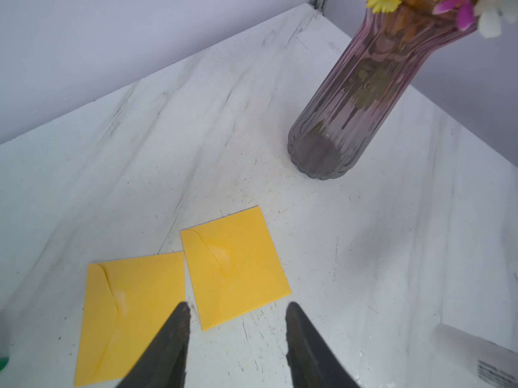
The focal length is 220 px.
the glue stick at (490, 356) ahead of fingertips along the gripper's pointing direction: 19 mm.
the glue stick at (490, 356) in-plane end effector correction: Right 165 mm / down 68 mm.
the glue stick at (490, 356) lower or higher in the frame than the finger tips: Lower.
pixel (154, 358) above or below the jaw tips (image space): Below.
